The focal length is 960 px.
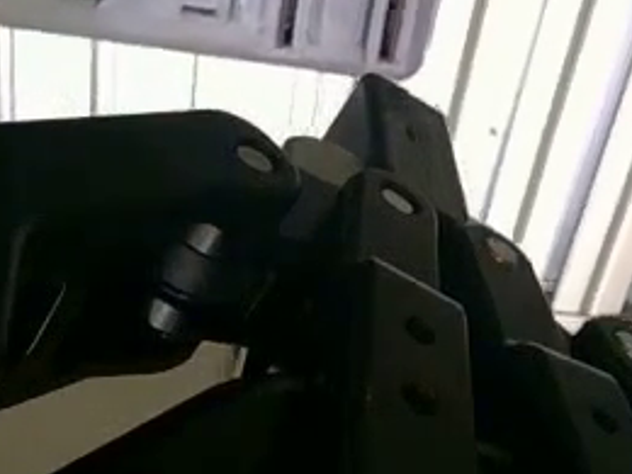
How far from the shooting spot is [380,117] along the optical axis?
5.80 inches

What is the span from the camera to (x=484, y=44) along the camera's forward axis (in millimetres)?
360

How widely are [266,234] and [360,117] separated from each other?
0.157 feet

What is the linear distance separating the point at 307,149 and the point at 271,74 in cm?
24.5

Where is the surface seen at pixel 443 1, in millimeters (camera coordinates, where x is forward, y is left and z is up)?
(351, -48, 88)

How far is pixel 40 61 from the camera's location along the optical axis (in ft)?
1.22

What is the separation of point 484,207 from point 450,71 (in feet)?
0.21

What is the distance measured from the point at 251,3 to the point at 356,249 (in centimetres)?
25.4

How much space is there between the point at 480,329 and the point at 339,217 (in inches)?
0.83

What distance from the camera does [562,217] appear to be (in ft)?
1.33

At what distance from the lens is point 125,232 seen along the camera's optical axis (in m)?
0.10

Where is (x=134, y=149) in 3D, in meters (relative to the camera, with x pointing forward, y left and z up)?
(0.102, 0.019, 0.009)

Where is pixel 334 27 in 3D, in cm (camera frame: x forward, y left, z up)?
(34.8, -0.7, 7.7)

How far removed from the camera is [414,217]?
117 mm

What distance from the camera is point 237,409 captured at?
3.32 inches

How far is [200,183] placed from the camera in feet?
0.33

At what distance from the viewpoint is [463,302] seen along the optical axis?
0.11 meters

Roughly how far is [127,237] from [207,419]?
0.02 meters
